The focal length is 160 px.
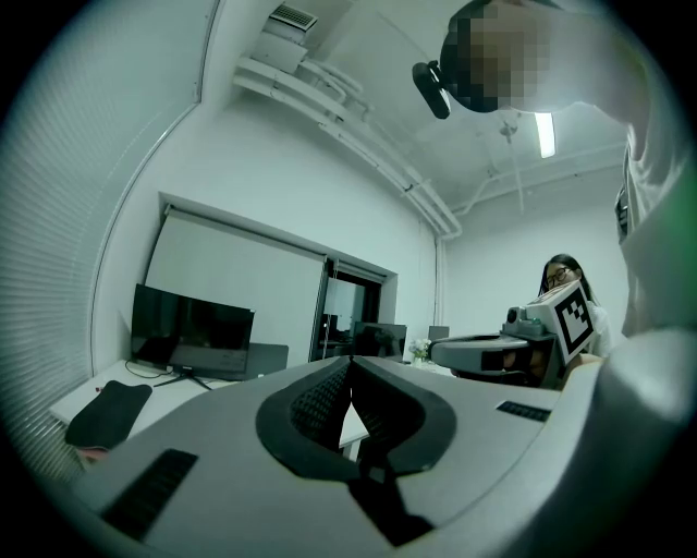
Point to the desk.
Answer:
[163, 398]

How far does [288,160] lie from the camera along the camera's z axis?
1.281 meters

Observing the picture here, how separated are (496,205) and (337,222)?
305.2cm

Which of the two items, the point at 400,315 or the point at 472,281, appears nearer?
the point at 400,315

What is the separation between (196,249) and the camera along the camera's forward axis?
0.936 meters

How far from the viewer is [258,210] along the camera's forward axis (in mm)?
1101

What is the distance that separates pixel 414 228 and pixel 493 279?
1590 mm

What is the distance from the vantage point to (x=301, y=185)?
1.345m

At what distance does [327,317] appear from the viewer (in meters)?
1.728

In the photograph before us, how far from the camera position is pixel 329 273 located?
173.9 cm

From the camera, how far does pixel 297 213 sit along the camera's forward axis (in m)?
1.299

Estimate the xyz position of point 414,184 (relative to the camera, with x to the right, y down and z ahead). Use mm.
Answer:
(862, -1246, 1930)

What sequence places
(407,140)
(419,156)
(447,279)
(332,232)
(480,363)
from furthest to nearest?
(447,279)
(419,156)
(407,140)
(332,232)
(480,363)

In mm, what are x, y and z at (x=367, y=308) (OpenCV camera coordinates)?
(239, 398, 2122)

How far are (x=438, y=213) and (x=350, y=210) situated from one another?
1.735 m

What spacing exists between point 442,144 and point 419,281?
7.081ft

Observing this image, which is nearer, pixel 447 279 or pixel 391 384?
pixel 391 384

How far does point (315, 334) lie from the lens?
1465mm
